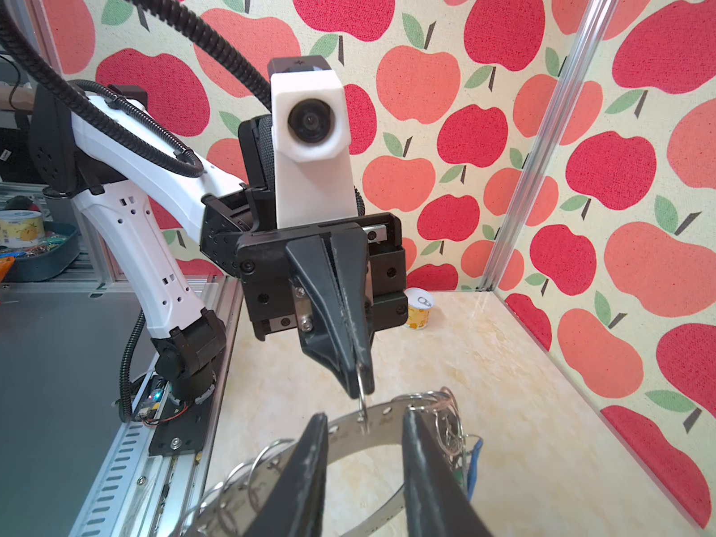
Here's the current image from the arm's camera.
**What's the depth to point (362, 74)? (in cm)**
59.7 centimetres

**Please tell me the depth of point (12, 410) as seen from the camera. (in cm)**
46.1 centimetres

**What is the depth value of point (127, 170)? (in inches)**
12.1 inches

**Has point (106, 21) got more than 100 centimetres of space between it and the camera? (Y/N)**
N

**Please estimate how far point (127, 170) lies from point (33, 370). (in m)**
0.442 metres

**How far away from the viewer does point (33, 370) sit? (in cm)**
51.5 centimetres

